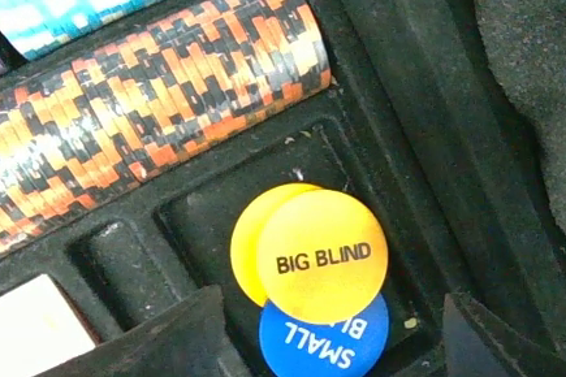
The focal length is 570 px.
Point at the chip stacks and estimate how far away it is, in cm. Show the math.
Location: (77, 131)
Edge pixels: (52, 71), (112, 195)
Span in pixels = √((112 − 52)² + (195 − 71)²) = 138 px
True span ≈ 3.7 cm
Distance from the camera = focal length × true span ÷ span in pixels = 570 × 3.7 ÷ 138 = 15.3 cm
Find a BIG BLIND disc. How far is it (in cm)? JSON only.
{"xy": [322, 258], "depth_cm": 20.1}
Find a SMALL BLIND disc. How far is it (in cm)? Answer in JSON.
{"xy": [324, 343], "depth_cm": 20.8}
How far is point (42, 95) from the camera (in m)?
0.150
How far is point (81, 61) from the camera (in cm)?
15.6
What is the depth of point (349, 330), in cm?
21.0
